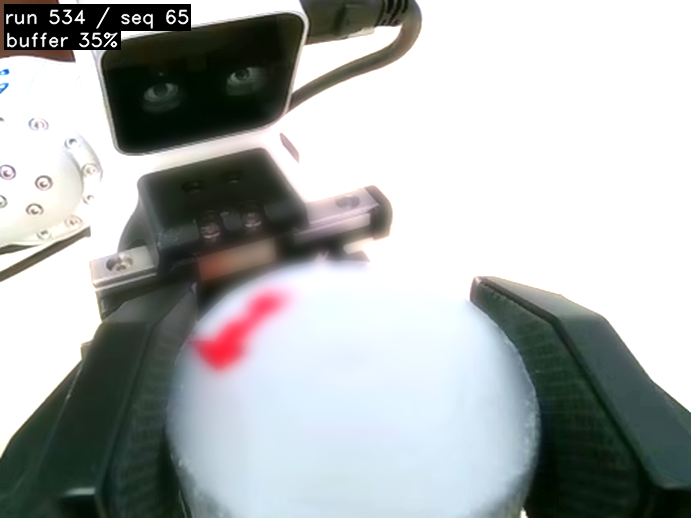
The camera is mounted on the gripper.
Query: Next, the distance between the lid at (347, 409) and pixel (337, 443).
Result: 0.5 centimetres.
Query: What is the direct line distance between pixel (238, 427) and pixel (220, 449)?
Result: 0.3 centimetres.
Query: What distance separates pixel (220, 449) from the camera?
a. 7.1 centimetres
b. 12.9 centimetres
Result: a
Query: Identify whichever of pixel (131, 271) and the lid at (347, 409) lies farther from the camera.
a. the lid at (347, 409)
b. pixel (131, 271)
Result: b
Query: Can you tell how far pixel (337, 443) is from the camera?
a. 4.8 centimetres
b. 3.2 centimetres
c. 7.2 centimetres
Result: c
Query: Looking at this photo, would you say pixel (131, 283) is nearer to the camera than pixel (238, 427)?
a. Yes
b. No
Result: b
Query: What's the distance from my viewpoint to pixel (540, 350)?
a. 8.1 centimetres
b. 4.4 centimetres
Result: a
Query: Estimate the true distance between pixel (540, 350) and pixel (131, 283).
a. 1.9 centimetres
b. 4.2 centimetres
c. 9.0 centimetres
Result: c
